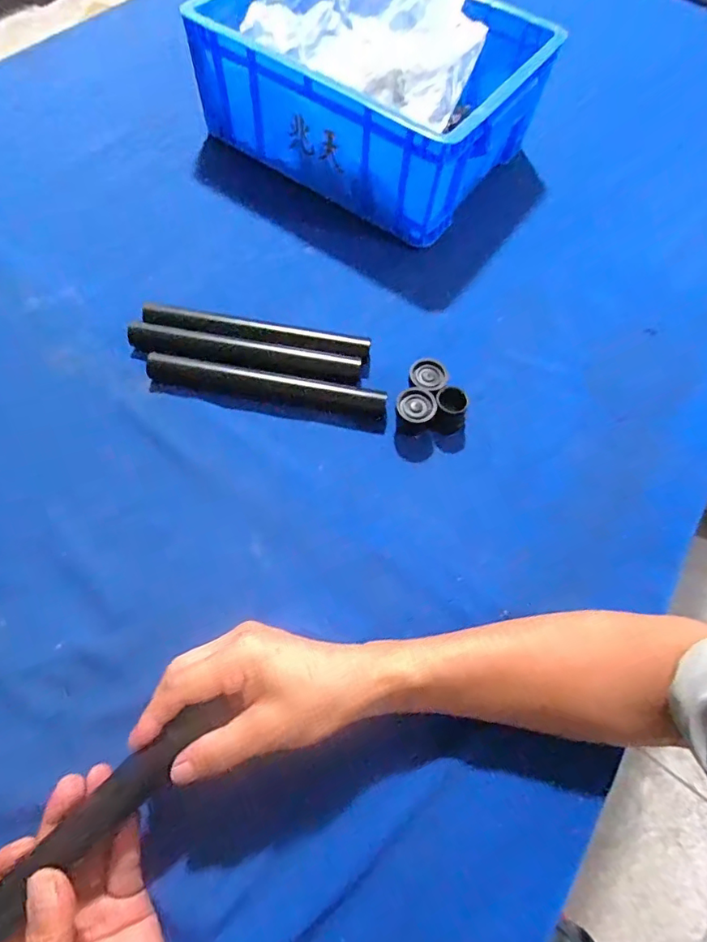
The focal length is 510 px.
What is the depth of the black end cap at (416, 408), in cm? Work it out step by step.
Endpoints: (415, 387), (415, 434)
True size ≈ 4.3 cm
Size in pixels = 434 - 387 = 47 px
Distance = focal length · true size / size in pixels = 510 · 4.3 / 47 = 46.7 cm
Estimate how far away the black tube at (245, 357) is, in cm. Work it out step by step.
Endpoints: (127, 335), (361, 375)
True size ≈ 22.7 cm
Size in pixels = √((361 - 127)² + (375 - 335)²) = 237 px
Distance = focal length · true size / size in pixels = 510 · 22.7 / 237 = 48.8 cm
